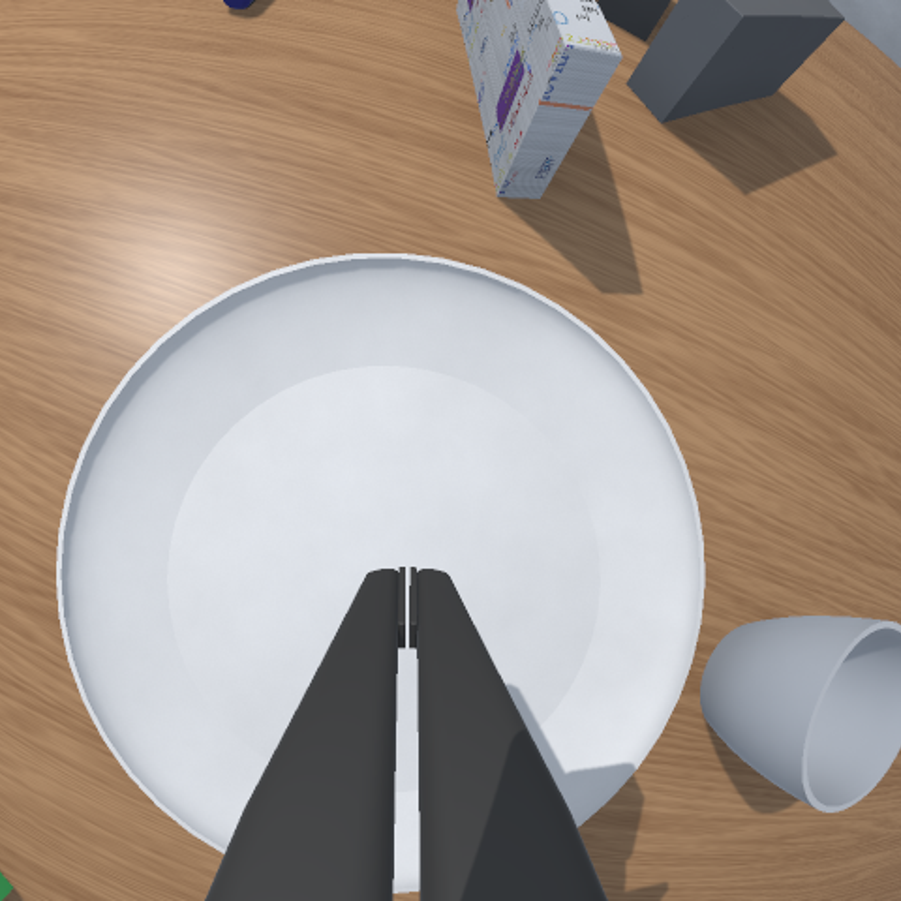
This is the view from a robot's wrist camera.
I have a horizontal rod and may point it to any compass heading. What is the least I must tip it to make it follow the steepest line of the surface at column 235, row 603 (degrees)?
roughly 0°
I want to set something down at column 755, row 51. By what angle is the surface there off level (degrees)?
roughly 90°
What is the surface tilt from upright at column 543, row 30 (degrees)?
roughly 0°
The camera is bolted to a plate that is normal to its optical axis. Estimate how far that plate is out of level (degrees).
roughly 13°
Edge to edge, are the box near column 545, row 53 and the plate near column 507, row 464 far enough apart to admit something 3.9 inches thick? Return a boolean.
false
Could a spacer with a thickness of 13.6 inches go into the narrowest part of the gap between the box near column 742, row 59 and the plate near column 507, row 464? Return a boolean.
false
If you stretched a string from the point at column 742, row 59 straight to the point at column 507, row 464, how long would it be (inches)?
roughly 10.5 inches
